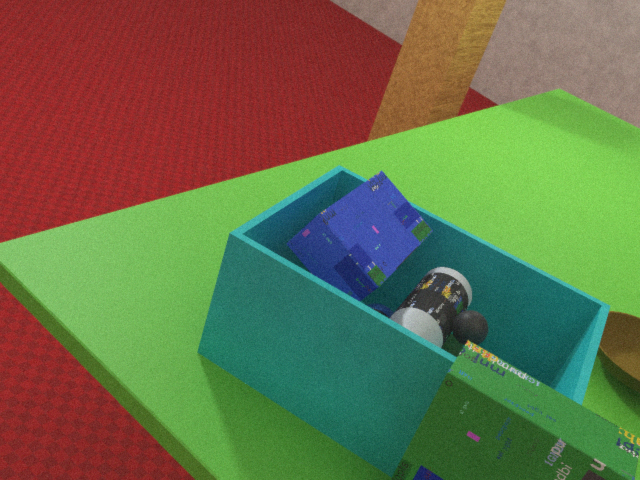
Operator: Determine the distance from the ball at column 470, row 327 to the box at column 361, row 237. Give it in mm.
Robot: 153 millimeters
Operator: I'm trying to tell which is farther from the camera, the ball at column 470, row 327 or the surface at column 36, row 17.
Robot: the surface at column 36, row 17
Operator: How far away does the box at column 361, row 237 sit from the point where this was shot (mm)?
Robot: 772 millimeters
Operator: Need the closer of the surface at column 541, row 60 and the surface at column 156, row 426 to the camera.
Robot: the surface at column 156, row 426
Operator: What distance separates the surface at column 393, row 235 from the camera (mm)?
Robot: 816 millimeters
